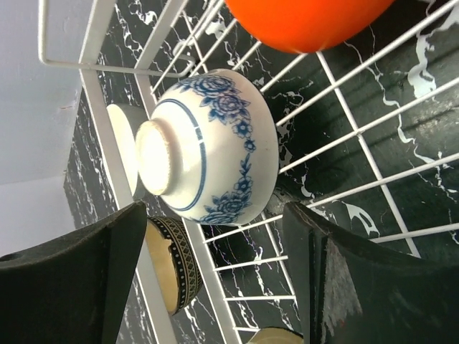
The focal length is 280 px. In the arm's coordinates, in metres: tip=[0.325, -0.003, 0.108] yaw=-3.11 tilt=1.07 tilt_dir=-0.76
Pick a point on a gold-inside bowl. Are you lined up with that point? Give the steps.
Gold-inside bowl: pixel (169, 247)
Going straight down, the gripper lands at: (270, 192)
Offset right in the picture ≈ -0.125 m
Offset up in the picture ≈ -0.083 m
Picture right, in the arm's axes = (cos(yaw), sin(yaw)) = (cos(-3.11), sin(-3.11)) = (-1.000, -0.032)
Picture up, in the arm's axes = (-sin(yaw), cos(yaw)) = (0.032, -1.000)
Move = offset right × picture right + offset up × picture up = -0.125 × (-1.000, -0.032) + (-0.083) × (0.032, -1.000) = (0.122, 0.087) m
Goal = tip + move = (0.325, -0.003) + (0.122, 0.087) = (0.447, 0.084) m
Length of the move = √(0.122² + 0.087²) = 0.150 m
Lined up (within 0.02 m)? 0.150 ≥ 0.02, so no
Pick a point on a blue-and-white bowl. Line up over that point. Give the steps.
Blue-and-white bowl: pixel (208, 150)
Going straight down, the gripper lands at: (270, 192)
Offset right in the picture ≈ -0.017 m
Offset up in the picture ≈ 0.028 m
Picture right, in the arm's axes = (cos(yaw), sin(yaw)) = (cos(-3.11), sin(-3.11)) = (-1.000, -0.032)
Picture up, in the arm's axes = (-sin(yaw), cos(yaw)) = (0.032, -1.000)
Move = offset right × picture right + offset up × picture up = -0.017 × (-1.000, -0.032) + 0.028 × (0.032, -1.000) = (0.018, -0.027) m
Goal = tip + move = (0.325, -0.003) + (0.018, -0.027) = (0.343, -0.030) m
Length of the move = √(0.018² + (-0.027)²) = 0.032 m
Lined up to begin with (within 0.02 m)? 0.032 ≥ 0.02, so no
